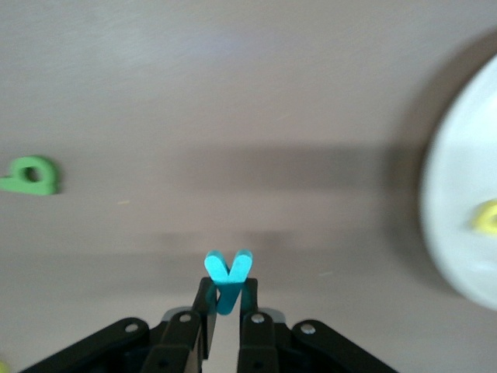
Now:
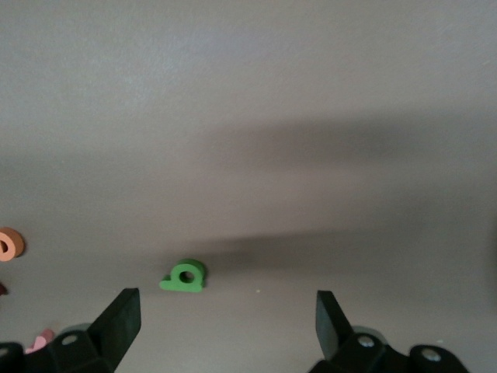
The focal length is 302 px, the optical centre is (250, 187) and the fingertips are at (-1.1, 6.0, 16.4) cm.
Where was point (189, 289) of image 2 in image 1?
[30, 191]
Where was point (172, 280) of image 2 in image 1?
[13, 178]
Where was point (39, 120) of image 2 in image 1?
out of view
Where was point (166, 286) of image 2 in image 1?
[4, 185]
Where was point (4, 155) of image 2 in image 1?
out of view
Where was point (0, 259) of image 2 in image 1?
out of view
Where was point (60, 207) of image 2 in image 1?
out of view
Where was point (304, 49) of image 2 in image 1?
out of view
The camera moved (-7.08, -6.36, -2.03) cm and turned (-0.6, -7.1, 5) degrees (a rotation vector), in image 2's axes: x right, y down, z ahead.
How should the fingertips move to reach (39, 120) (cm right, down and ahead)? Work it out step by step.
Match in image 1: out of view, so can't triangulate
Depth by eye: about 20.5 cm
Right of the camera: about -14.5 cm
Down from the camera: about -4.6 cm
Offset = (right, down, depth) - fingertips = (-14.5, -4.6, 20.5) - (-1.1, 6.0, 16.4) = (-13.4, -10.6, 4.1) cm
Would closing now pinch that exact spot? no
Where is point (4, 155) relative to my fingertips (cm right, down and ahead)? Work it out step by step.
Match in image 1: out of view, so can't triangulate
Depth by eye: about 21.2 cm
Right of the camera: about -17.5 cm
Down from the camera: about -2.3 cm
Offset = (right, down, depth) - fingertips = (-17.5, -2.3, 21.2) - (-1.1, 6.0, 16.4) = (-16.4, -8.3, 4.8) cm
Would closing now pinch that exact spot? no
